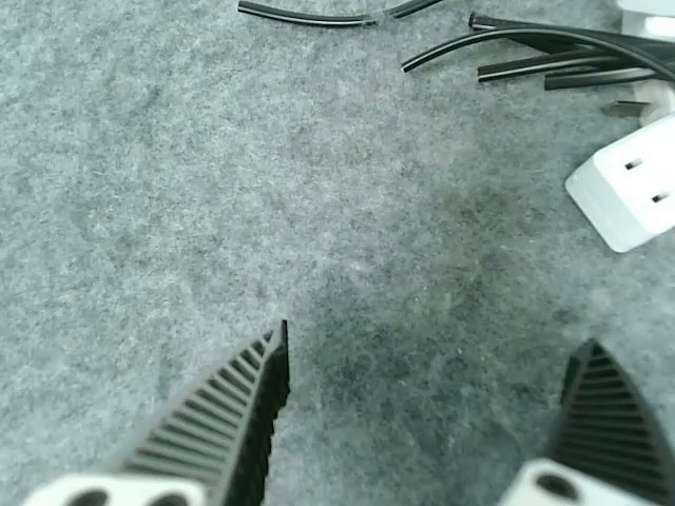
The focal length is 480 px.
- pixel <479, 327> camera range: 15.4 cm
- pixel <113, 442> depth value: 15.2 cm
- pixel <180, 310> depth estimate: 16.3 cm
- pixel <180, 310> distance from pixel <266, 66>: 9.9 cm
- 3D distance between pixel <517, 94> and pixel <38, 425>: 20.1 cm
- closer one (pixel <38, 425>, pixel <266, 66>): pixel <38, 425>
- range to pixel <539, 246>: 16.0 cm
